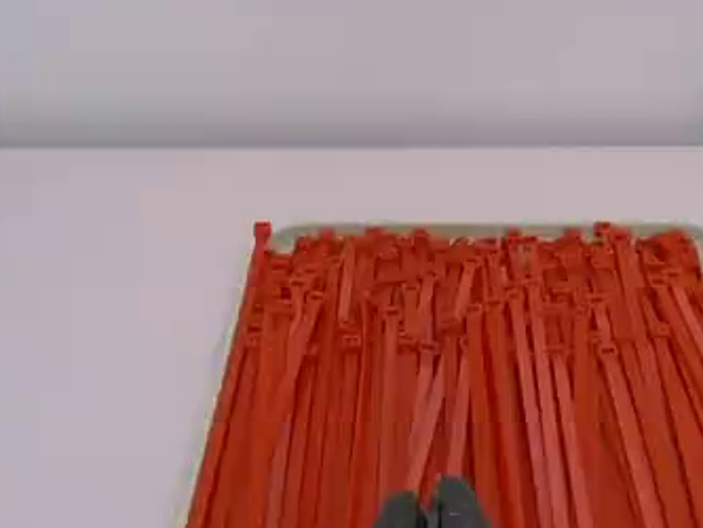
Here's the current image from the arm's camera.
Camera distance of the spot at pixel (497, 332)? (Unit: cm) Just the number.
37.9
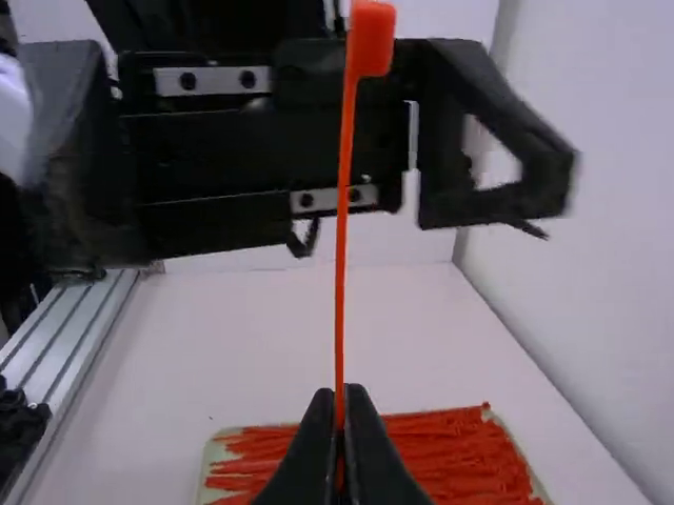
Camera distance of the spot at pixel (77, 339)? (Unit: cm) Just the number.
58.4
